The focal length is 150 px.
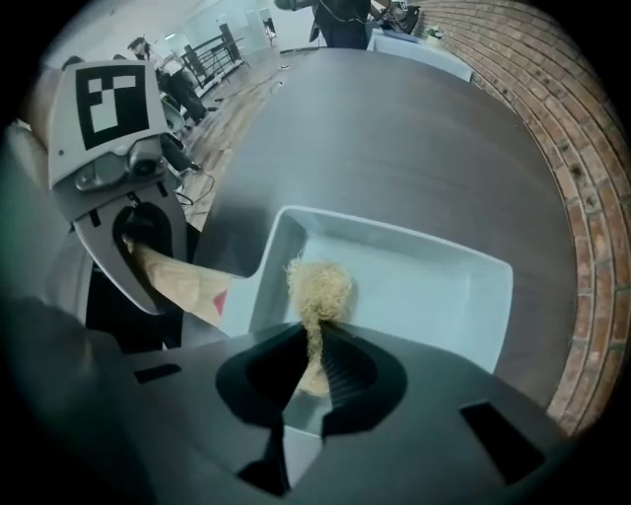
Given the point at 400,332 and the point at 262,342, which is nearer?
the point at 262,342

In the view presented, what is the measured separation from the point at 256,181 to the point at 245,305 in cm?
13.0

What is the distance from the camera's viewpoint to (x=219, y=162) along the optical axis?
1.171 metres

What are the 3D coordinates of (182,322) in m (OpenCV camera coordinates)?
(-0.164, 0.090, 0.137)

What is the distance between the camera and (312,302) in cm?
10.4

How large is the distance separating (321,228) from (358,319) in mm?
80

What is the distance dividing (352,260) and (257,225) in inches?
3.84

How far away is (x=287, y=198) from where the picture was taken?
144mm

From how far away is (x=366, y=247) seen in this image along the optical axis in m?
0.123

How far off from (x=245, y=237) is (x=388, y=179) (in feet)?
0.520

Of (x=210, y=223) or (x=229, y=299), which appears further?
(x=210, y=223)

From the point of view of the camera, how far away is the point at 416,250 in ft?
0.338

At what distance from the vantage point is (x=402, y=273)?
114 mm

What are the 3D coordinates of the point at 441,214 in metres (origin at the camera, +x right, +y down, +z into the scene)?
(0.126, -0.035, 0.120)

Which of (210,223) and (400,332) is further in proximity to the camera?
(210,223)

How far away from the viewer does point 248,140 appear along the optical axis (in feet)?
0.562

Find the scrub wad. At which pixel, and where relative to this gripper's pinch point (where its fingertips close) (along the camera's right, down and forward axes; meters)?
[317,289], offset (0.009, -0.024, 0.001)

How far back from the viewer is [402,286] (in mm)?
112
